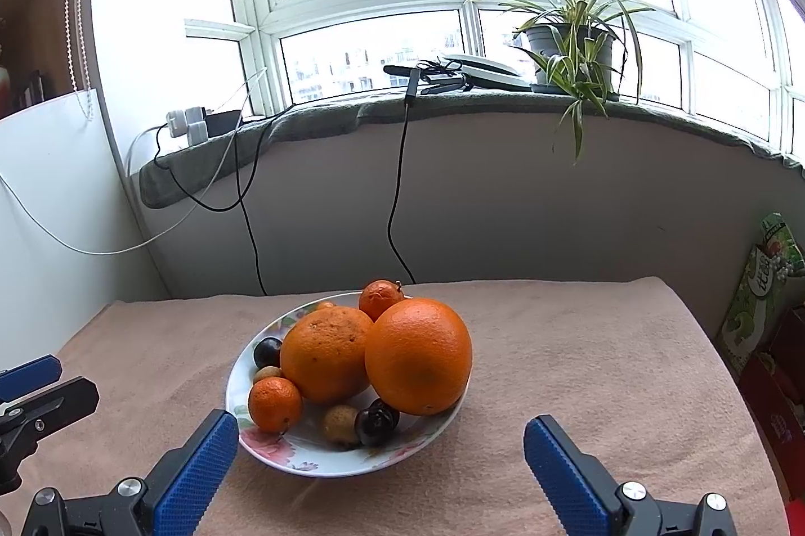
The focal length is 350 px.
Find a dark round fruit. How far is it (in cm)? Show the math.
Pixel: (375, 427)
Edge pixels: (354, 427), (394, 427)
Span in pixels = 394 - 354 = 40 px
True span ≈ 2.4 cm
Depth = focal length * true span / span in pixels = 350 * 2.4 / 40 = 21.0 cm
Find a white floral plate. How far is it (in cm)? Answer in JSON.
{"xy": [303, 450], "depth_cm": 20.5}
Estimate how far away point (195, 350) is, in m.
0.337
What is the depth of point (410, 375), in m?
0.180
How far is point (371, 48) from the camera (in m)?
0.928
